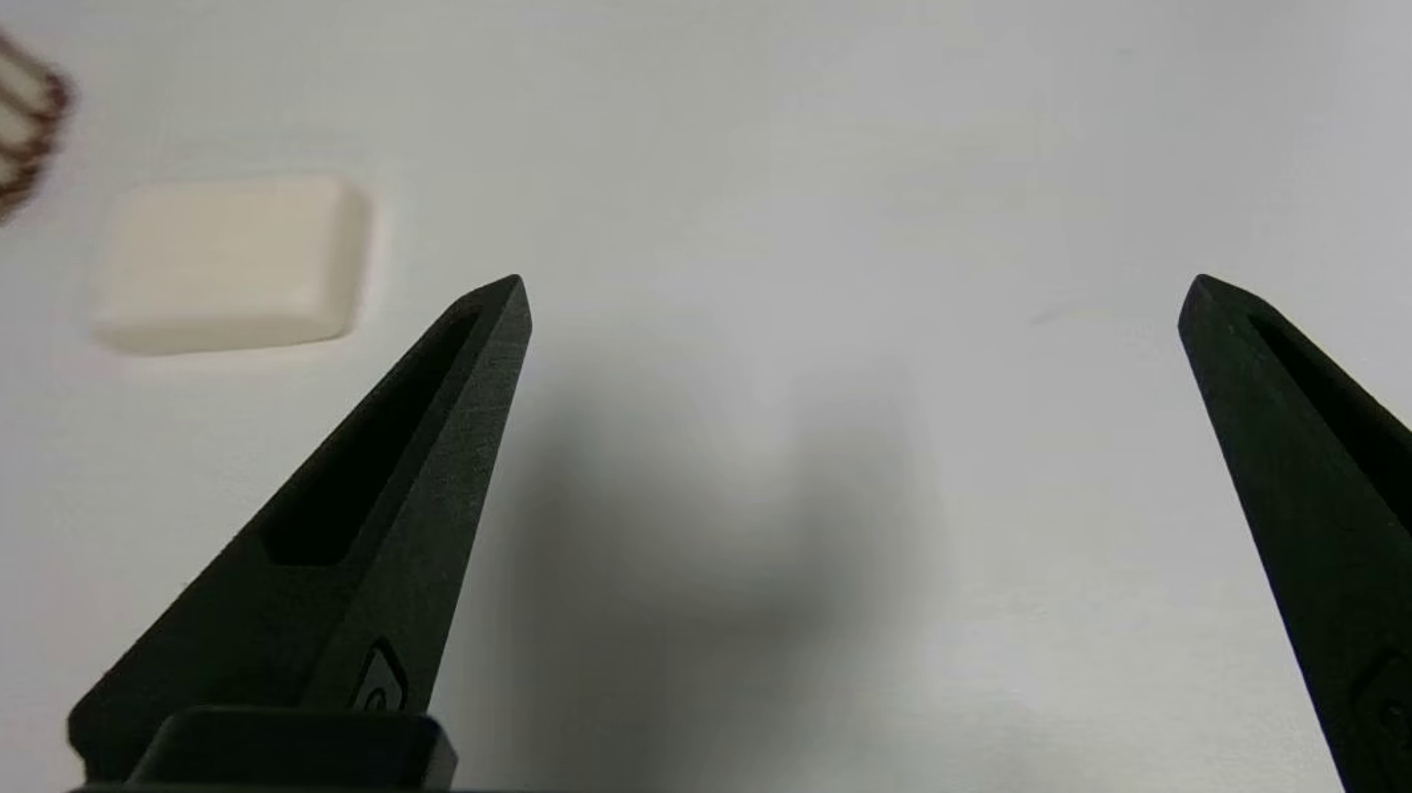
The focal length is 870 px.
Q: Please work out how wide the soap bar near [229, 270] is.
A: I'd put it at 2.3 inches.
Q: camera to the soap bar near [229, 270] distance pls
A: It's 11.3 inches away.
